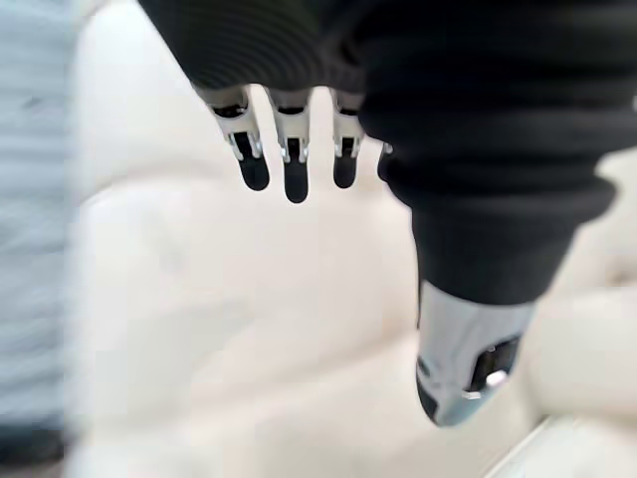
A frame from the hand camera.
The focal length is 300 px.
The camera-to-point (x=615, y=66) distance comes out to 4.3 centimeters.
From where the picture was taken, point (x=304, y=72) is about 7.0 centimeters away.
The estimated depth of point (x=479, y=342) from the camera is 7.0 centimeters.
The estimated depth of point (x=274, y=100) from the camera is 12.5 centimeters.
